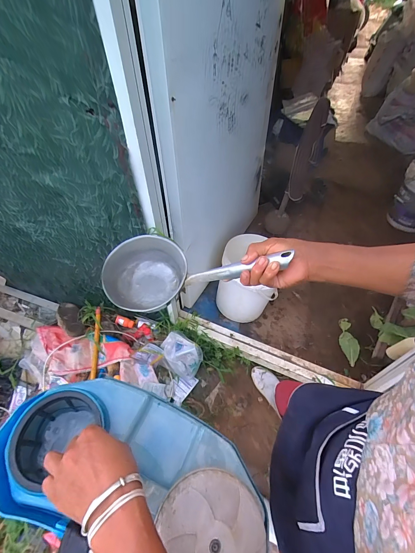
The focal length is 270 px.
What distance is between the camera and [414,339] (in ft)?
3.372

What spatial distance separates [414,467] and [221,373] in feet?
3.151

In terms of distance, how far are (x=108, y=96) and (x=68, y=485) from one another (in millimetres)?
625

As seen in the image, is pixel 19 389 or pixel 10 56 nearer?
pixel 10 56

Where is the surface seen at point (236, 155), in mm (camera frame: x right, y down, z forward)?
(143, -589, 1304)

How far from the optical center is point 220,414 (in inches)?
44.73

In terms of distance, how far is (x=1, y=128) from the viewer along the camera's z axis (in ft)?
2.048

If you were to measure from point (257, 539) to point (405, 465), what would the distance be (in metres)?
0.200

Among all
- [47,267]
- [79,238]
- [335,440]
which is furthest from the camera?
[47,267]

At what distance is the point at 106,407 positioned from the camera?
1.342 ft

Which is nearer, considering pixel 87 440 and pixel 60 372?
pixel 87 440

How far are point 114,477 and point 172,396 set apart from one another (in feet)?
3.118

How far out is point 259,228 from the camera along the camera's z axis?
174.8 cm

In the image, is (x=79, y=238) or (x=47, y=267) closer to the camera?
(x=79, y=238)

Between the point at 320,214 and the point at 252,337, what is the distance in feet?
3.369

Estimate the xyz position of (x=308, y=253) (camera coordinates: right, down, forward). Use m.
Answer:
(0.155, -0.036, 0.409)

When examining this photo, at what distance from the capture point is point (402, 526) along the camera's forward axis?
0.643ft

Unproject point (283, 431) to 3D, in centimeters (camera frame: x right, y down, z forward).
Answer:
(17.7, 36.3, 62.9)

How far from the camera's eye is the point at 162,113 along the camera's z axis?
2.101ft

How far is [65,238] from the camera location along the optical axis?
2.949 feet

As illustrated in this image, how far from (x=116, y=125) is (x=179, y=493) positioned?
65.0 centimetres

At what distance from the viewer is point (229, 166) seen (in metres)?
1.385

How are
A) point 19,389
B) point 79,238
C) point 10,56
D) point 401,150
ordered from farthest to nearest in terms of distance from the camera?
point 401,150 → point 19,389 → point 79,238 → point 10,56
